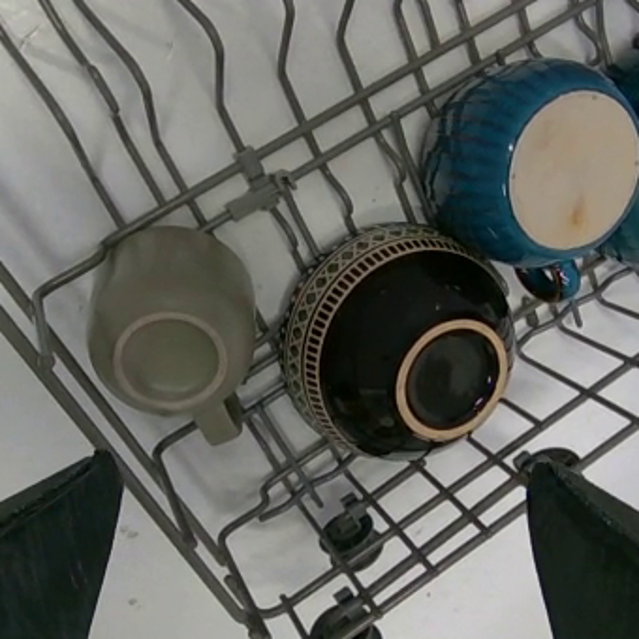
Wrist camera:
Looking through the wrist camera, on which side of the gripper would you find the beige cup: right or left? Answer in JSON.
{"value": "left"}
Is the gripper's right side, from the camera's view, the side facing the beige cup? Answer in JSON.
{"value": "no"}
